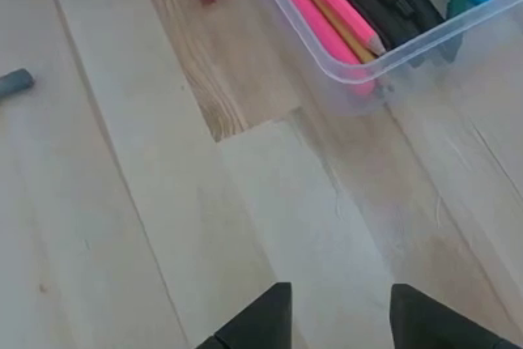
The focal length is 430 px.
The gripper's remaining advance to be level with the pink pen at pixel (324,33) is 12 centimetres.
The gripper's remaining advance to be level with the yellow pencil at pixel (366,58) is 11 centimetres.
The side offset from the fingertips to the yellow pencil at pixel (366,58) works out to 2 centimetres to the right.
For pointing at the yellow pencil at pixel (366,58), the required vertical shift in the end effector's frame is up.
